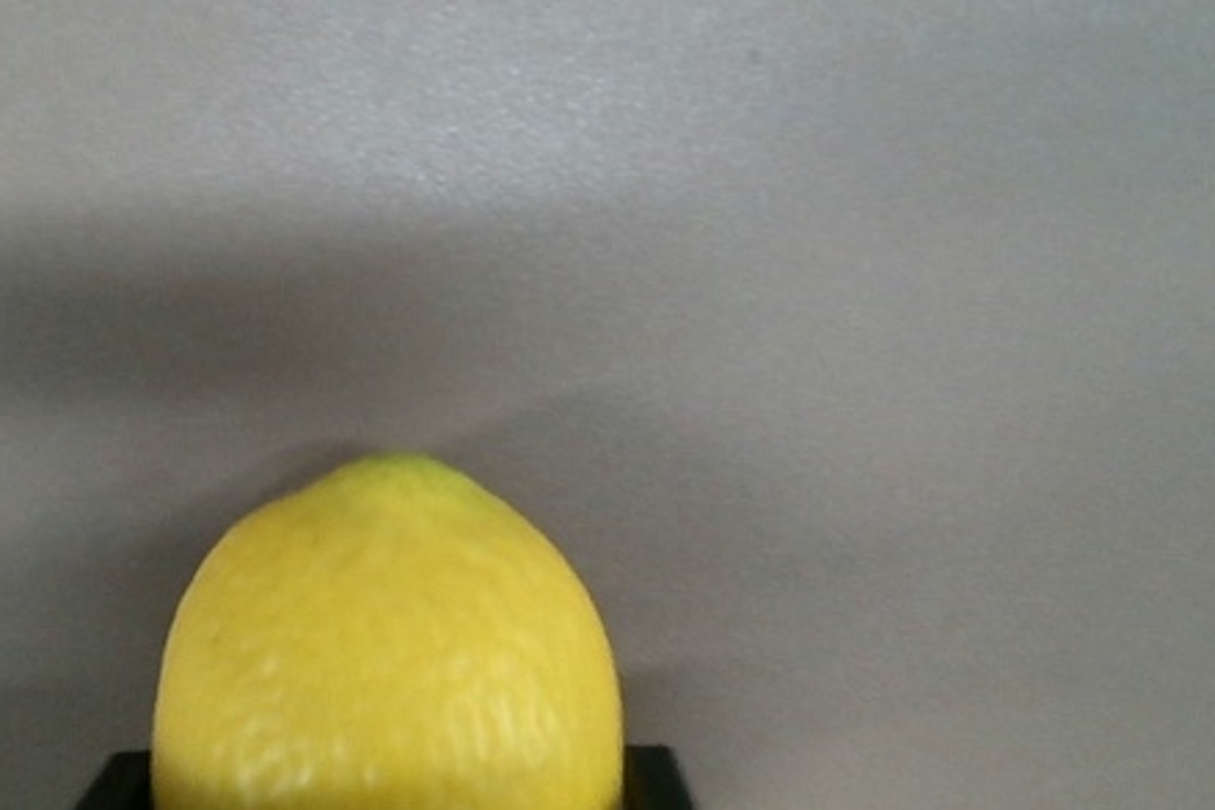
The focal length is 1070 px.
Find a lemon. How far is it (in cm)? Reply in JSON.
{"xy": [387, 739], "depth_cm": 12.1}
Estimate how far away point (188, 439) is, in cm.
17.0
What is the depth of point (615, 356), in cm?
17.4
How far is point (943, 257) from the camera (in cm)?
17.7
